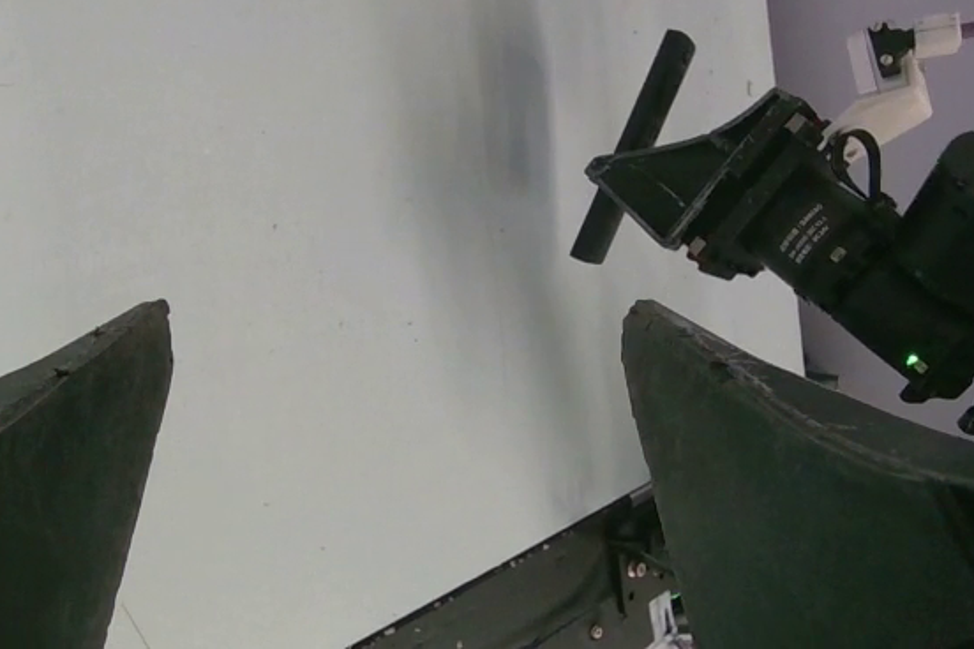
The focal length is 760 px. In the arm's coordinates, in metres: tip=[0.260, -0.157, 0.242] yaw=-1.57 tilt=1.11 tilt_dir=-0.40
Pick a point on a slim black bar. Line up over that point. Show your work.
Slim black bar: at (673, 57)
Going straight down, the gripper lands at: (72, 310)
Offset right in the image ≈ 0.307 m
Offset up in the image ≈ 0.149 m
Image right, in the arm's axes = (cos(yaw), sin(yaw)) = (cos(-1.57), sin(-1.57)) = (0.001, -1.000)
Image up, in the arm's axes = (-sin(yaw), cos(yaw)) = (1.000, 0.001)
Move = offset right * image right + offset up * image up = 0.307 * (0.001, -1.000) + 0.149 * (1.000, 0.001) = (0.149, -0.307) m
New position = tip + move = (0.260, -0.157) + (0.149, -0.307) = (0.409, -0.464) m
Distance to move = sqrt(0.149^2 + (-0.307)^2) = 0.341 m
Lined up to begin with (within 0.02 m)? 0.341 >= 0.02, so no
